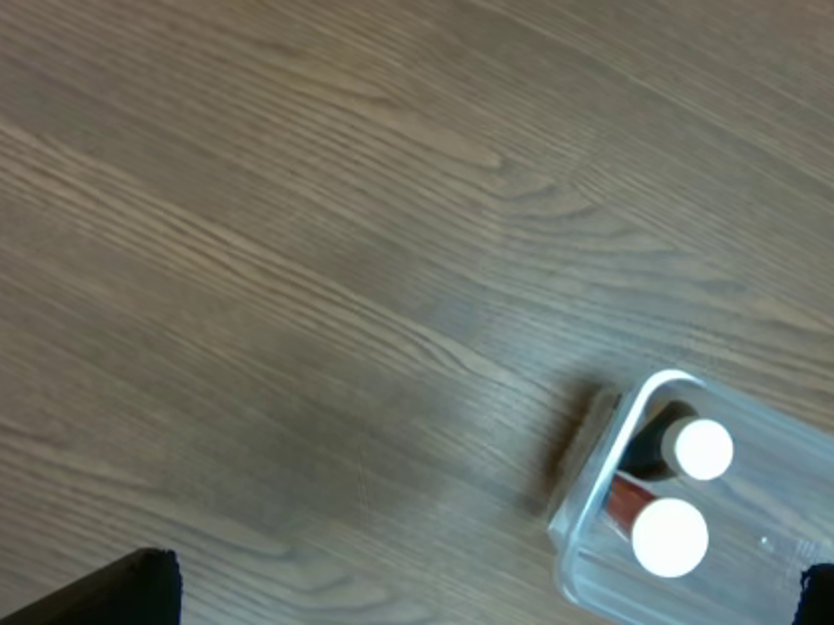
How wide should I open the fingers to get around the white cap located at (x=671, y=530)? [cm] Digits only.
=> 3.4
What depth would a depth sensor at the camera report for the white cap located at (x=671, y=530)? [cm] Digits only.
=> 28.4
